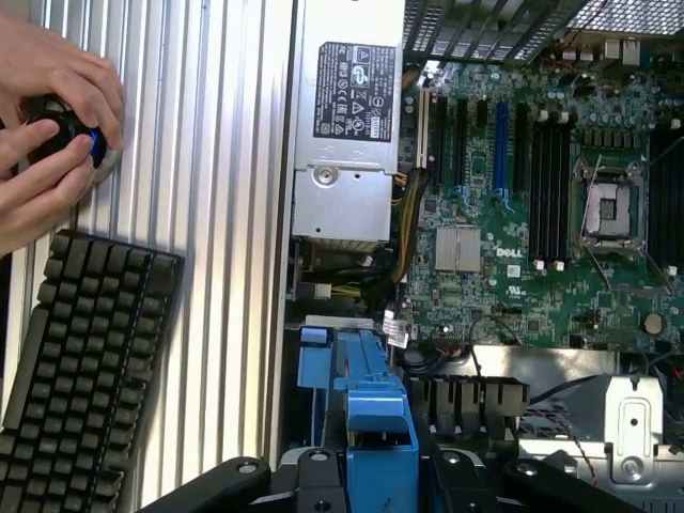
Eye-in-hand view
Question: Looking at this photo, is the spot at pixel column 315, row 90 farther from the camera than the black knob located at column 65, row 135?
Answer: No.

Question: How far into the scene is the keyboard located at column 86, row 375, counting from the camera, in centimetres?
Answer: 38.4 cm.

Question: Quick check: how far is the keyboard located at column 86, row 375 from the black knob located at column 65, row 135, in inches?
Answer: ~8.8 in

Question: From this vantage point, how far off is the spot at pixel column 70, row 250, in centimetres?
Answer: The spot at pixel column 70, row 250 sits about 39.3 cm away.

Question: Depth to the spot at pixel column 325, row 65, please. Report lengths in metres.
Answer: The spot at pixel column 325, row 65 sits about 0.270 m away.

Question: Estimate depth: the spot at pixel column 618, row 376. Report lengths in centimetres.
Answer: The depth is 33.6 cm.

